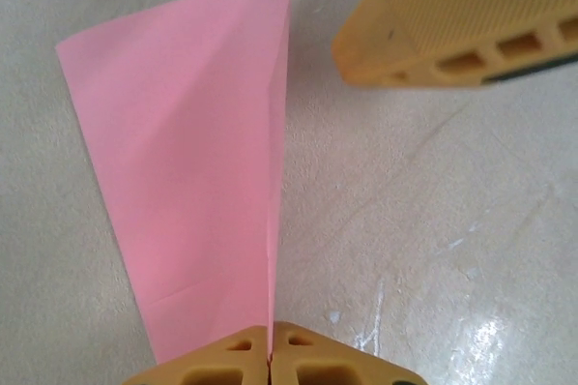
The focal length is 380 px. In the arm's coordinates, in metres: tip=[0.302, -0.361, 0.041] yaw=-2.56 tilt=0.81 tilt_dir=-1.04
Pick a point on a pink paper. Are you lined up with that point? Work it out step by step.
Pink paper: at (177, 83)
Spot straight below the gripper: (264, 339)
Offset right in the picture ≈ -0.033 m
Offset up in the picture ≈ 0.089 m
Picture right, in the arm's axes = (cos(yaw), sin(yaw)) = (cos(-2.56), sin(-2.56)) = (-0.836, -0.549)
Picture up, in the arm's axes = (-sin(yaw), cos(yaw)) = (0.549, -0.836)
Move = offset right * picture right + offset up * picture up = -0.033 * (-0.836, -0.549) + 0.089 * (0.549, -0.836) = (0.076, -0.056) m
Goal = tip + move = (0.302, -0.361) + (0.076, -0.056) = (0.378, -0.417) m
Length of the move = sqrt(0.076^2 + (-0.056)^2) = 0.094 m
Lined up (within 0.02 m)? 0.094 >= 0.02, so no
